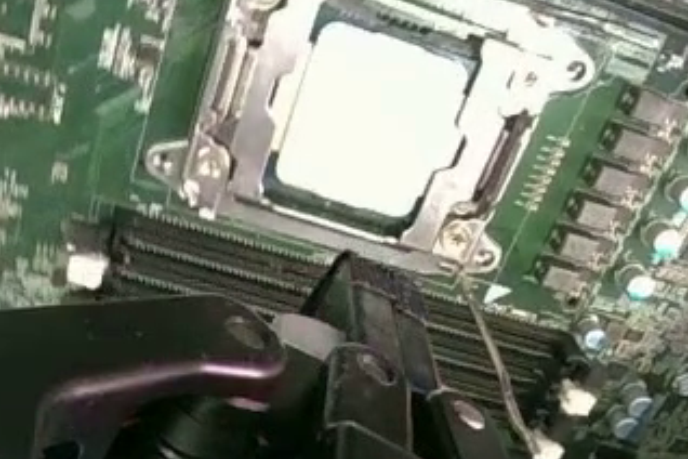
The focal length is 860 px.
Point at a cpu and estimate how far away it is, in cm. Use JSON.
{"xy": [375, 117], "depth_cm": 21.8}
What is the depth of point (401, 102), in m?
0.22
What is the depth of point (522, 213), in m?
0.24
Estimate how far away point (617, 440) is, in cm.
29.1
